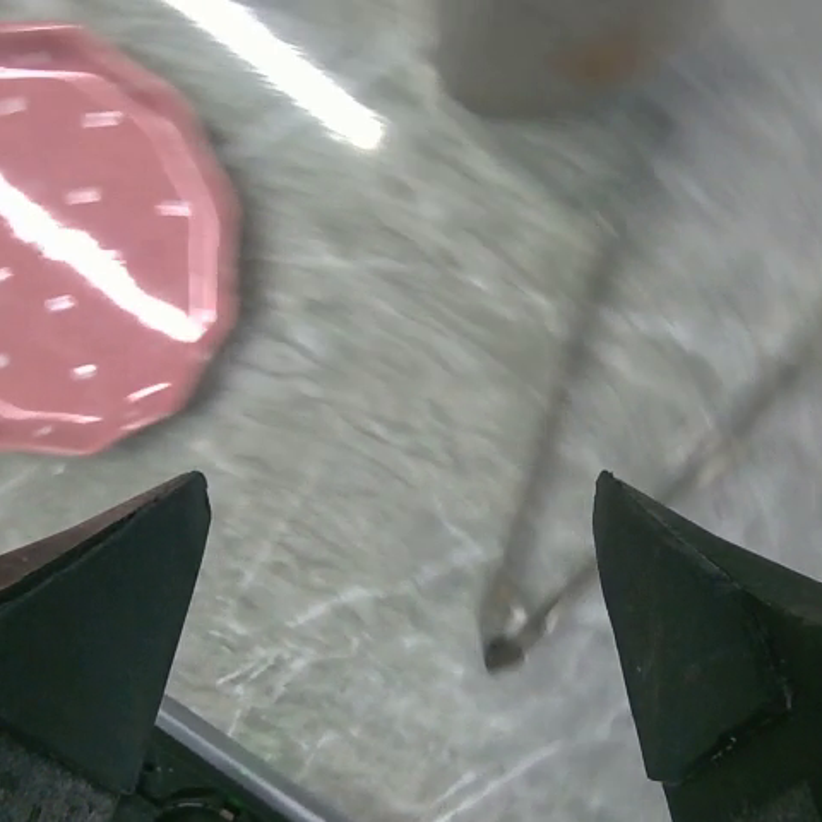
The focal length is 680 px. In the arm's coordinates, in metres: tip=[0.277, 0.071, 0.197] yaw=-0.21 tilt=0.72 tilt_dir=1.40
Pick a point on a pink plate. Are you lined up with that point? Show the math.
Pink plate: pixel (52, 214)
Going straight down, the gripper lands at: (426, 384)
Error right in the image ~ -0.178 m
Error up in the image ~ 0.081 m
Image right, in the arm's axes = (cos(yaw), sin(yaw)) = (cos(-0.21), sin(-0.21)) = (0.978, -0.208)
Image up, in the arm's axes = (-sin(yaw), cos(yaw)) = (0.208, 0.978)
Move = error right * image right + error up * image up = -0.178 * (0.978, -0.208) + 0.081 * (0.208, 0.978) = (-0.157, 0.116) m
Goal = tip + move = (0.277, 0.071) + (-0.157, 0.116) = (0.120, 0.187) m
Distance to move = sqrt((-0.157)**2 + 0.116**2) = 0.195 m
Lined up (within 0.02 m)? 0.195 >= 0.02, so no
